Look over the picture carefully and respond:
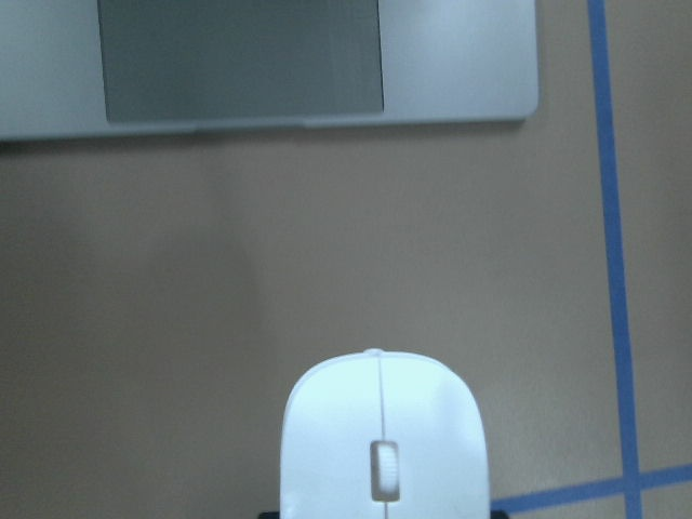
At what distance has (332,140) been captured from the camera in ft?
0.841

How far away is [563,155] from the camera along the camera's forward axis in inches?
10.85

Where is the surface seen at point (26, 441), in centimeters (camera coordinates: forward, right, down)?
(24.7, -15.8, 8.9)

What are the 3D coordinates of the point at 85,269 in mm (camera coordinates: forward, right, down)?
(246, -128, 4)

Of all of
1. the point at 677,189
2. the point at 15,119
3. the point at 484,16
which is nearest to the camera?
the point at 15,119

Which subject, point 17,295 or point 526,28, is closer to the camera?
point 17,295

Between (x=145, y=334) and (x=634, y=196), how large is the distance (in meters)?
0.273

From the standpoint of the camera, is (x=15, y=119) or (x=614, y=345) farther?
(x=614, y=345)

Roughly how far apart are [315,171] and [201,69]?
0.073 m

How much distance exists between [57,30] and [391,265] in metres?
0.197

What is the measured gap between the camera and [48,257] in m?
0.244

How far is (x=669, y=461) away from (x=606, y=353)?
7.6cm

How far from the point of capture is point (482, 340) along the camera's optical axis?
0.267 m

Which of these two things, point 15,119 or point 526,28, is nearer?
point 15,119

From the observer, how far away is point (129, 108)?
0.796 ft

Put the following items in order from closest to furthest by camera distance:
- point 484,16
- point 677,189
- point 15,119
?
1. point 15,119
2. point 484,16
3. point 677,189

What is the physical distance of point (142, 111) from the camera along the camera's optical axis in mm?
244

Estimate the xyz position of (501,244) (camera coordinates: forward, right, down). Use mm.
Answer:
(271, 84, -9)

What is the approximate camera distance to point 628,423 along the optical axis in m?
0.279

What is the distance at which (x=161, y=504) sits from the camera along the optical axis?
25.5 cm

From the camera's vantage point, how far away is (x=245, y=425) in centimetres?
25.8

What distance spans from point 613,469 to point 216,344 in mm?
228

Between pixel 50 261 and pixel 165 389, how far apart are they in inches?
3.33
